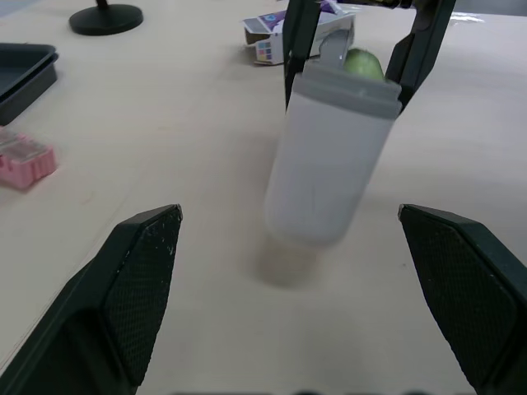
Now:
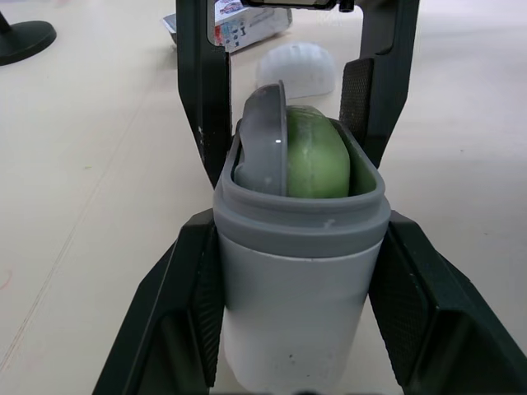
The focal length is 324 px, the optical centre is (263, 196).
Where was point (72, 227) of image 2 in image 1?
[146, 168]
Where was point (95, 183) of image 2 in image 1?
[167, 139]
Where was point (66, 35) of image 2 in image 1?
[151, 21]
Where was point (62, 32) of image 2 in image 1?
[149, 18]
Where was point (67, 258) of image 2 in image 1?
[140, 190]
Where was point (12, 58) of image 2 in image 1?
[107, 31]
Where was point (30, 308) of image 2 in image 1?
[107, 220]
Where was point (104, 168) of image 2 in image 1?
[176, 129]
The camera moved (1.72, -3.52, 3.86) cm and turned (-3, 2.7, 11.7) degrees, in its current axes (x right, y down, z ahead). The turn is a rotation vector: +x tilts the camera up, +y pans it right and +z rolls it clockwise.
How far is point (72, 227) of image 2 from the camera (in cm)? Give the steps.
In image 1: (146, 168)
Lens distortion: small
With the camera's turn undone = (146, 168) rotated by (3, -2.7, -11.7) degrees = (123, 177)
Parallax in x = 123 - 72 = 51 px
Pixels from centre = 123 - 263 = -140 px
Depth = (focal length · move right - pixels from centre · move ahead) / parallax = (324 · 1.72 - (-140) · 3.86) / 51 = (557.28 - (-540.4)) / 51 = 1097.68 / 51 = 21.5 cm
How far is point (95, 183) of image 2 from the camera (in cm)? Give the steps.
In image 1: (167, 139)
Lens distortion: small
With the camera's turn undone = (167, 139) rotated by (3, -2.7, -11.7) degrees = (138, 143)
Parallax in x = 138 - 95 = 43 px
Pixels from centre = 138 - 263 = -125 px
Depth = (focal length · move right - pixels from centre · move ahead) / parallax = (324 · 1.72 - (-125) · 3.86) / 43 = (557.28 - (-482.5)) / 43 = 1039.78 / 43 = 24.2 cm
